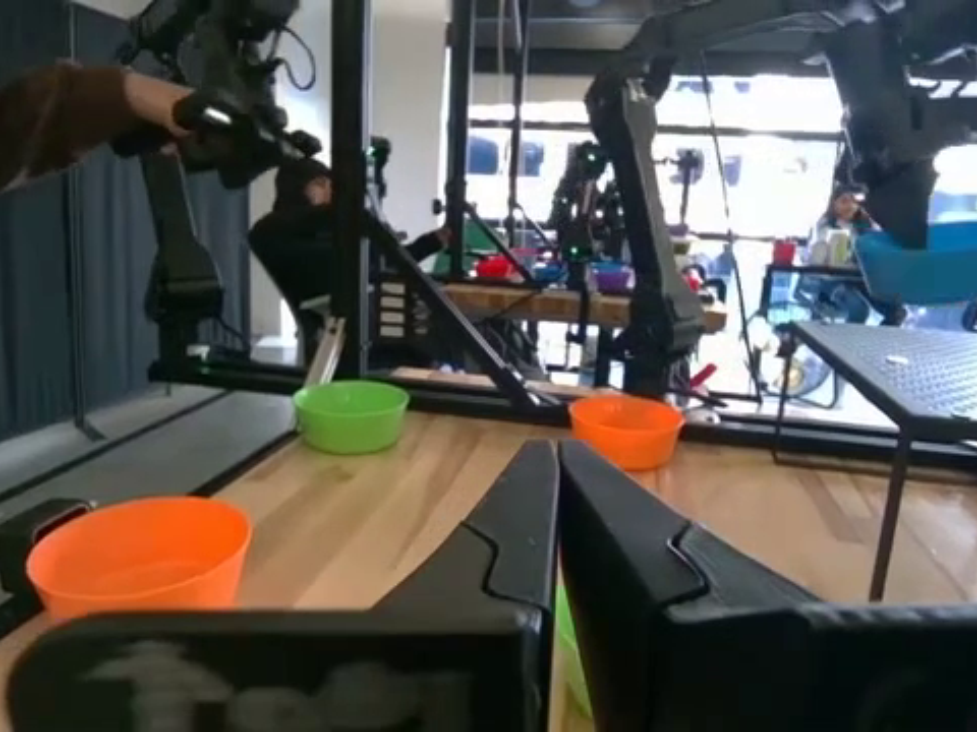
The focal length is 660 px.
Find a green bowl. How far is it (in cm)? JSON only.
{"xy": [351, 413], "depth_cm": 65.7}
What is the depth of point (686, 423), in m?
0.750
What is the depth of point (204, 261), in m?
0.809
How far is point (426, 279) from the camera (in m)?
0.773
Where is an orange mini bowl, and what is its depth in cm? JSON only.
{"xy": [147, 556], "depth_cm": 43.0}
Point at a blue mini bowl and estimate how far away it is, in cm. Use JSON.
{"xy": [947, 273], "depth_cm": 53.6}
